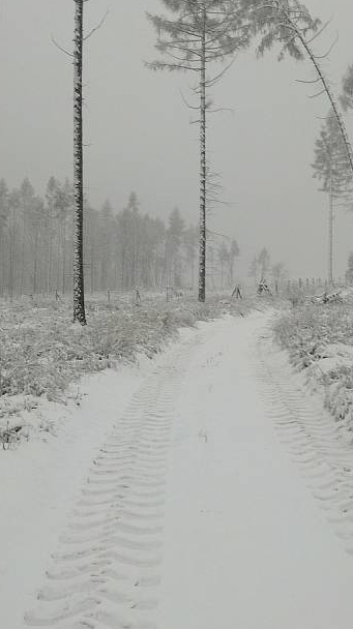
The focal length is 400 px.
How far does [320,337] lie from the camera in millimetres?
9233

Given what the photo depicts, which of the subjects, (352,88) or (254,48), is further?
(352,88)

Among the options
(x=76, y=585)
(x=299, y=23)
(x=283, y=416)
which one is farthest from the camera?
(x=299, y=23)

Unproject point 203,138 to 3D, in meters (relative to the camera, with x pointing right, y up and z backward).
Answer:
(1.37, 8.97, -20.23)

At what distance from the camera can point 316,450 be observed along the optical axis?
4934mm

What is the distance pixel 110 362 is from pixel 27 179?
6162 centimetres

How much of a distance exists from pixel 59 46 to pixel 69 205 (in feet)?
128

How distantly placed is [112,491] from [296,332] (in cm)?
748

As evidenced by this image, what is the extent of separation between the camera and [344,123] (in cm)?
1675

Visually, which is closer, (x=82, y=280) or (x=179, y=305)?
(x=82, y=280)

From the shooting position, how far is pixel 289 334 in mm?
10876

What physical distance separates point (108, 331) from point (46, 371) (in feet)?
12.4

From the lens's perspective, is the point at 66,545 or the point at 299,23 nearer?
the point at 66,545

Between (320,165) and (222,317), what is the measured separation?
73.9 feet

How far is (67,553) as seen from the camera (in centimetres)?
341

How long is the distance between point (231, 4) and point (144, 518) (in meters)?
21.6

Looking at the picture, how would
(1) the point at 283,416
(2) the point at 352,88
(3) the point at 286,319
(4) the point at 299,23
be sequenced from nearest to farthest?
(1) the point at 283,416
(3) the point at 286,319
(4) the point at 299,23
(2) the point at 352,88

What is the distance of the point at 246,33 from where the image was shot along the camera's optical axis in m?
16.0

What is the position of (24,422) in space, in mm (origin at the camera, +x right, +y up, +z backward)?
(-2020, -1438, -5411)

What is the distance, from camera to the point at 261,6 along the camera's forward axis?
48.5 ft

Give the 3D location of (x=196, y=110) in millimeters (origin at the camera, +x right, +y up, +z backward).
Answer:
(1031, 10663, -20759)

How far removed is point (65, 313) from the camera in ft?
54.6

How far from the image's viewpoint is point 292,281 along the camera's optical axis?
38206mm
